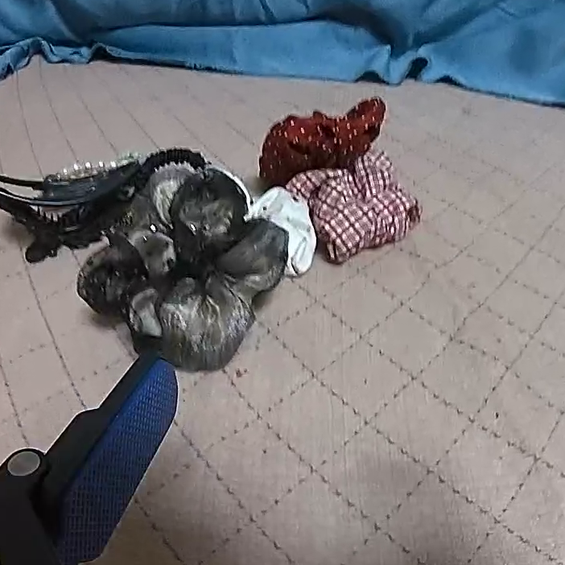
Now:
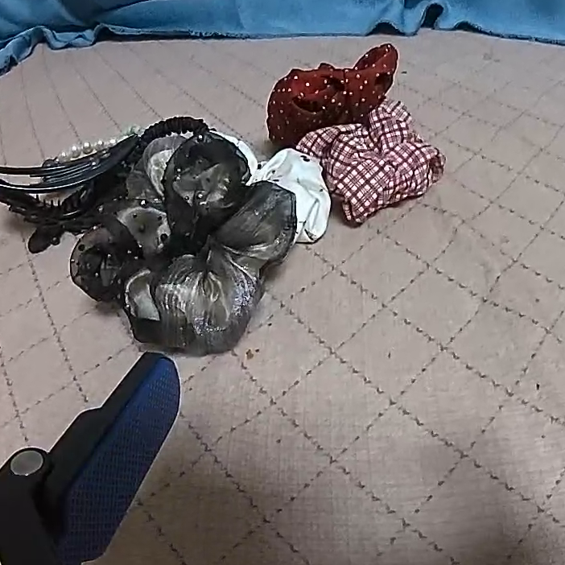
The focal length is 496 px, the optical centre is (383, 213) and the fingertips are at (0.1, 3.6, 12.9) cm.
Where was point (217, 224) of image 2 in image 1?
[218, 253]
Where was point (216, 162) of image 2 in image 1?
[220, 197]
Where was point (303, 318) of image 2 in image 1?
[287, 344]
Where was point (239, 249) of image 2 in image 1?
[236, 278]
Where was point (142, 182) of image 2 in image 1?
[147, 207]
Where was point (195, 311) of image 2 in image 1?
[194, 331]
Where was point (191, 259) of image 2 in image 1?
[193, 283]
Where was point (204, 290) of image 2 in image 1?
[202, 312]
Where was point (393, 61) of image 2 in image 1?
[381, 114]
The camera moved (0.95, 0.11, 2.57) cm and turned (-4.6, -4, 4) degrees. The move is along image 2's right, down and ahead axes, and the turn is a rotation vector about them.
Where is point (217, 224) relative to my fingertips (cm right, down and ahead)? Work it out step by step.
In image 1: (218, 253)
Lens distortion: small
With the camera's turn undone = (218, 253) rotated by (4.6, 4, -4) degrees = (258, 223)
Shift in x = 258 - 217 = 41 px
Pixels from centre = 258 - 383 = -125 px
Depth = (focal length · move right - pixels from centre · move ahead) / shift = (496 · 0.95 - (-125) · 2.57) / 41 = (471.2 - (-321.25)) / 41 = 792.45 / 41 = 19.3 cm
Right of the camera ≈ -6.8 cm
Down from the camera ≈ 0.4 cm
From the fingertips = (right, down, depth) - fingertips = (-6.8, 0.4, 19.3) - (0.1, 3.6, 12.9) = (-6.9, -3.2, 6.4) cm
Between the fingers? no
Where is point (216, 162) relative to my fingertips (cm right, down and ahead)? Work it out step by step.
In image 1: (220, 197)
Lens distortion: small
With the camera's turn undone = (220, 197) rotated by (4.6, 4, -4) degrees = (255, 168)
Shift in x = 255 - 216 = 39 px
Pixels from centre = 255 - 383 = -128 px
Depth = (focal length · move right - pixels from centre · move ahead) / shift = (496 · 0.95 - (-128) · 2.57) / 39 = (471.2 - (-328.96)) / 39 = 800.16 / 39 = 20.5 cm
Right of the camera ≈ -7.3 cm
Down from the camera ≈ -2.2 cm
From the fingertips = (right, down, depth) - fingertips = (-7.3, -2.2, 20.5) - (0.1, 3.6, 12.9) = (-7.4, -5.8, 7.6) cm
Between the fingers? no
